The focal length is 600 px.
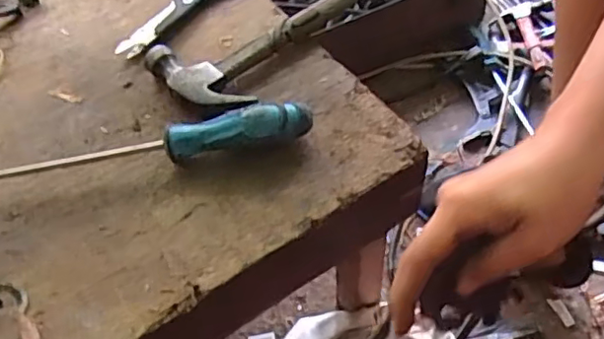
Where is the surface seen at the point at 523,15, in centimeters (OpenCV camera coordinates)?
(36.9, -25.7, 97.4)

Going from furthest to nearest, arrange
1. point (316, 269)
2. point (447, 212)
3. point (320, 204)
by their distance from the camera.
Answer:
point (316, 269), point (320, 204), point (447, 212)

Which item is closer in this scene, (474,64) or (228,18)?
(228,18)

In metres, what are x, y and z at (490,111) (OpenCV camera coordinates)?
(0.283, -0.087, 0.889)

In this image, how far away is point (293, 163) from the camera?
1.505ft

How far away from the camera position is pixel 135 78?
0.523m

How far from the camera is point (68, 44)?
21.86 inches

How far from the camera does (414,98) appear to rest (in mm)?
916

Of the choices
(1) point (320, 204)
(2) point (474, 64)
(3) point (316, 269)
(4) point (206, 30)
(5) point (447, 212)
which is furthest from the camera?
(2) point (474, 64)

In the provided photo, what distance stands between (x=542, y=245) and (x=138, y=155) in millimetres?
298

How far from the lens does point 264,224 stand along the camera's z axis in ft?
1.395

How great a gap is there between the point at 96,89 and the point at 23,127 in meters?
0.067

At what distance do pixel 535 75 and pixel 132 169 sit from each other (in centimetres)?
69.1

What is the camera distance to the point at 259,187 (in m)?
0.447

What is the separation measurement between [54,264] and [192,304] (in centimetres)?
10.4

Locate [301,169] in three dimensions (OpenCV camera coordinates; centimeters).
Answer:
(0.0, 0.0, 45.3)

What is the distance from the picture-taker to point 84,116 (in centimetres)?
49.8

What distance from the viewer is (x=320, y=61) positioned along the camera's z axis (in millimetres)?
522

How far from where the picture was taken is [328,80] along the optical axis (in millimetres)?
509

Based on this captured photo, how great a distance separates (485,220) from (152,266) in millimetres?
224

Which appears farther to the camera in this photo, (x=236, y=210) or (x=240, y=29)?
(x=240, y=29)

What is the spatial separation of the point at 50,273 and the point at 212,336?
0.427 feet

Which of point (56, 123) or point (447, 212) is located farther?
point (56, 123)
